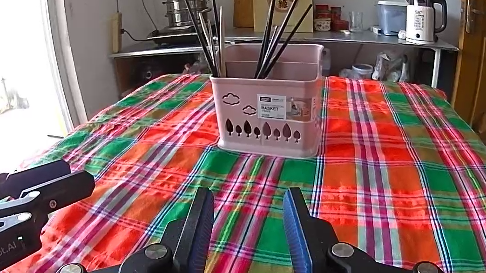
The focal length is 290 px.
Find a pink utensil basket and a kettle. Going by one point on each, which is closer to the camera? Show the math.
Pink utensil basket: at (277, 109), depth ≈ 37.0 cm
Kettle: at (420, 13), depth ≈ 104.4 cm
Depths: 37.0 < 104.4
Closer to the camera: pink utensil basket
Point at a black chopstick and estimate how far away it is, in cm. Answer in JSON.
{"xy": [267, 69], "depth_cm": 37.9}
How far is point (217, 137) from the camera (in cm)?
45.8
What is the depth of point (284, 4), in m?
1.375
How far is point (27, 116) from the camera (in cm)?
260.9
